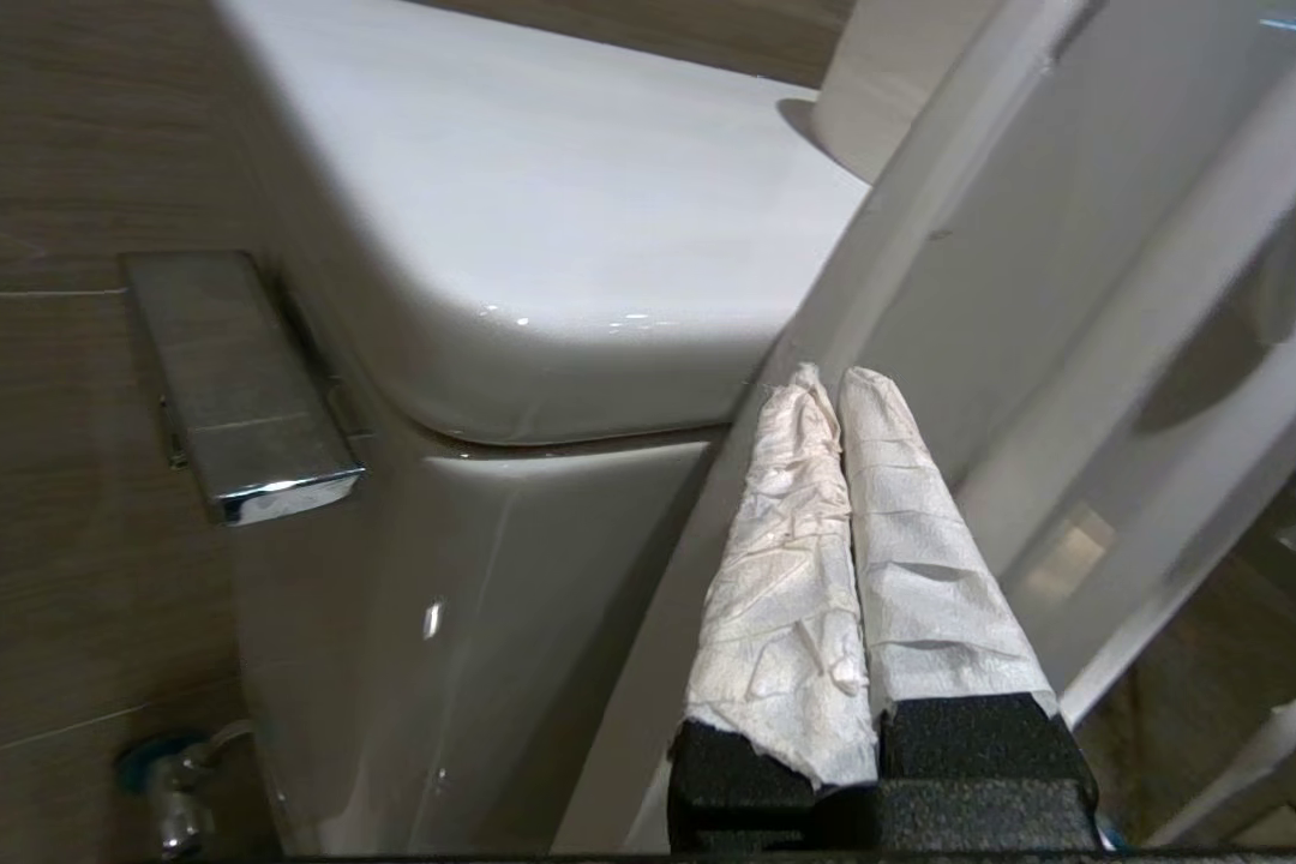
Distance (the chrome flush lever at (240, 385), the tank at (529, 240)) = 0.06 m
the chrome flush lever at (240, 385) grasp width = 0.03 m
